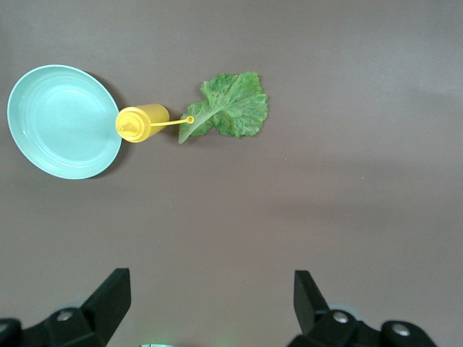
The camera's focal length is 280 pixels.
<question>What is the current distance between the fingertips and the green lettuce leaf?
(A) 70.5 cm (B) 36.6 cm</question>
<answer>B</answer>
